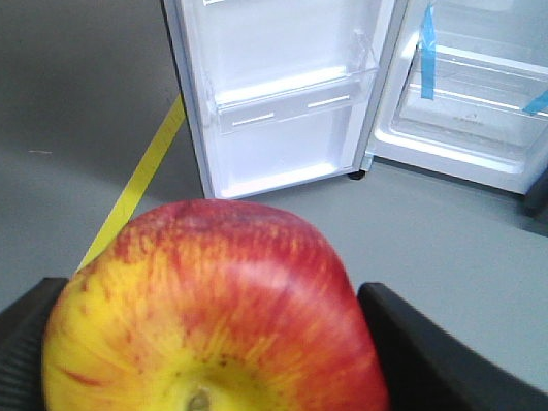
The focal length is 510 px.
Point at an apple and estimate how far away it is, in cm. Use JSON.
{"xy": [212, 335], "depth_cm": 9.1}
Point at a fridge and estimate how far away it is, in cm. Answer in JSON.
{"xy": [324, 66], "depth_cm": 90.3}
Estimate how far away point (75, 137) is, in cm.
145.5
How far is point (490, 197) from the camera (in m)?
1.229
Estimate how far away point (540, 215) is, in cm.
113.1
